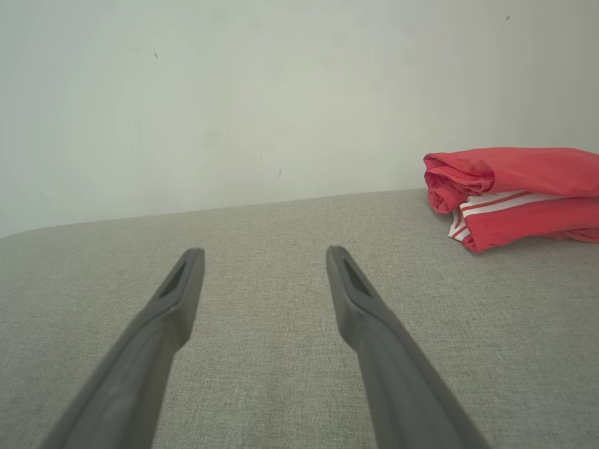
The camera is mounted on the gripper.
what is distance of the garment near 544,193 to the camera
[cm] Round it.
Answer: 26
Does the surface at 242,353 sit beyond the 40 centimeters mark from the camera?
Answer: No
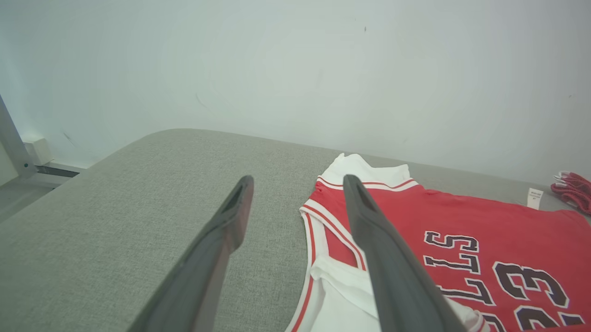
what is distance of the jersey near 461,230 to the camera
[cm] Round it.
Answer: 28
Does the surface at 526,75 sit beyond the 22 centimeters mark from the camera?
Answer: Yes
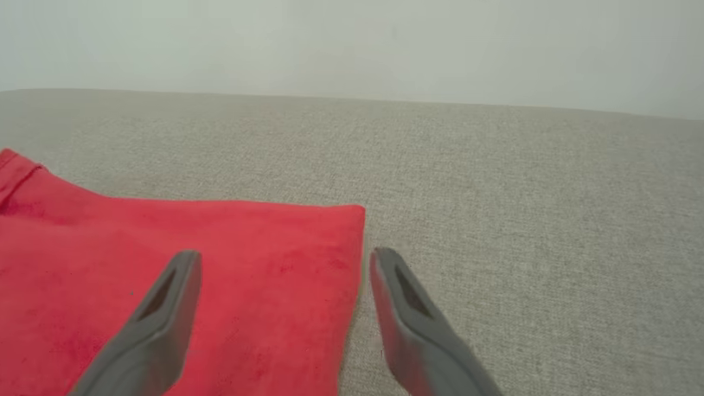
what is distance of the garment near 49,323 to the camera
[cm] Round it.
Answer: 14
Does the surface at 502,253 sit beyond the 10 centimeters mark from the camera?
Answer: Yes
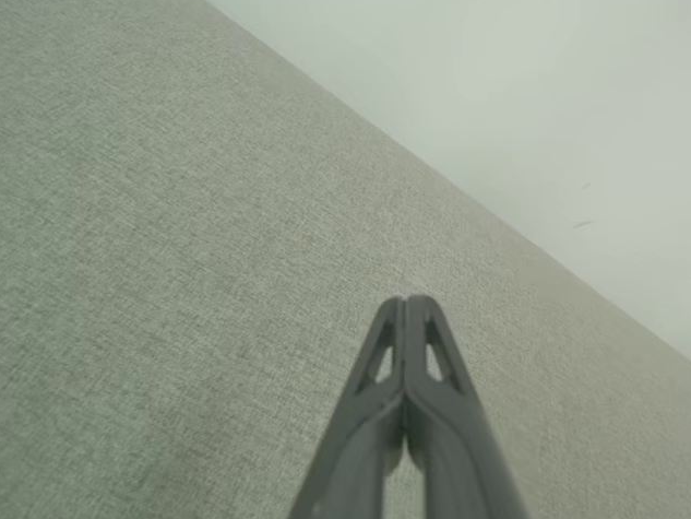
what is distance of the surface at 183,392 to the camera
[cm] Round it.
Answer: 17
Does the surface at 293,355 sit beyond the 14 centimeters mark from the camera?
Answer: Yes
